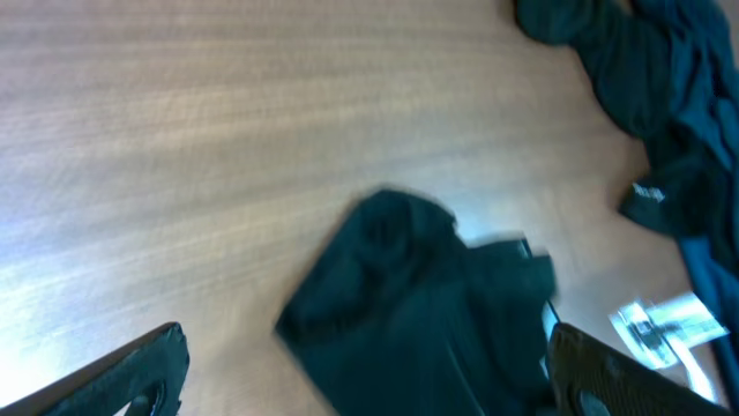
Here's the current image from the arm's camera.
[request] What's the fingertip-to-target distance if the target is the black garment at (x=411, y=333)?
[reply] ~197 millimetres
